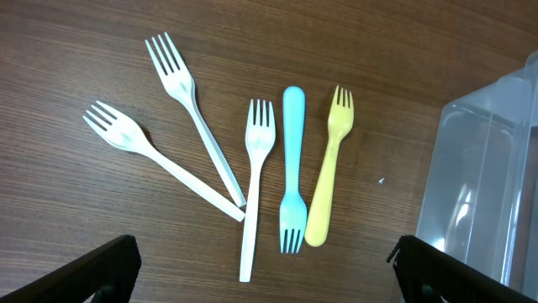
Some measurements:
Is the gripper lined up with the blue fork located at 292,205 to within 4 centimetres? Return a boolean. -> false
Is the gripper lined up with the yellow plastic fork located at 340,114 to within 4 centimetres? Return a boolean. -> false
Tell me whether the jaws would still fall short of the yellow plastic fork located at 340,114 once pushed 30 centimetres along their axis. Return a boolean. -> false
What's the remaining forward stroke to the blue fork located at 292,205? Round it. Answer in a sentence. -> The fingertips would come level with the blue fork located at 292,205 after a forward move of 13 centimetres.
